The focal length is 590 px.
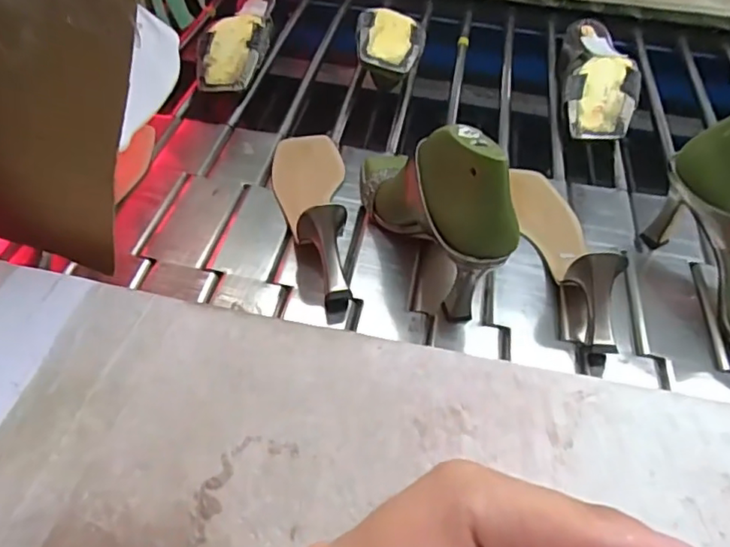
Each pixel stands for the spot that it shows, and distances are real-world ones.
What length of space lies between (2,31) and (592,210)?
1.826 ft

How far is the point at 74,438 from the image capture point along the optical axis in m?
0.36

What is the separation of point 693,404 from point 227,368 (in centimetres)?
31.8

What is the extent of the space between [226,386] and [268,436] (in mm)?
47

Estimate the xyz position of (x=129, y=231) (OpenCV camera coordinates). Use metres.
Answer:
(-0.227, -0.041, 0.553)

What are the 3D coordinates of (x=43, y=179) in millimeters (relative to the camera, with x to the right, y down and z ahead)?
(-235, -69, 416)

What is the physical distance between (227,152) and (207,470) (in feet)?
1.30

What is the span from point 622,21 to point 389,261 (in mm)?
662

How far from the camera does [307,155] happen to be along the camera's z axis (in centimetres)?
65.3

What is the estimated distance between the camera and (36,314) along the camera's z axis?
41.3 centimetres

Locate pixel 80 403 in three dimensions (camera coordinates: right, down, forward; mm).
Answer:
(-185, 85, 372)

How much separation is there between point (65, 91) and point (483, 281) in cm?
37.3

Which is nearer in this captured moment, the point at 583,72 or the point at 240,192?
the point at 240,192

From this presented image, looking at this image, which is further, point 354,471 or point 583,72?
point 583,72

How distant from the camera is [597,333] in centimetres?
49.7

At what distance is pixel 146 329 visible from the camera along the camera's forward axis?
0.42 metres

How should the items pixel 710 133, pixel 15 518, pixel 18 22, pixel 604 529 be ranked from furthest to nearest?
1. pixel 710 133
2. pixel 18 22
3. pixel 15 518
4. pixel 604 529

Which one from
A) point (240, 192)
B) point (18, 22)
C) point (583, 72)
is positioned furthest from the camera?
point (583, 72)

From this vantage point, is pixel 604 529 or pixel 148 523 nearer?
pixel 604 529

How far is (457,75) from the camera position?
2.706ft

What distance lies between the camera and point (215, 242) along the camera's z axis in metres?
0.56

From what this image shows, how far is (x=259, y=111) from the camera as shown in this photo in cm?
109.7

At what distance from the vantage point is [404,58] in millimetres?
693
